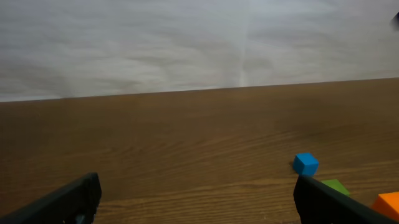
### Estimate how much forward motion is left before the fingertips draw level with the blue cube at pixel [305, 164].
about 19 cm

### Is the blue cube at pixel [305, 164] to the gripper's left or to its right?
right

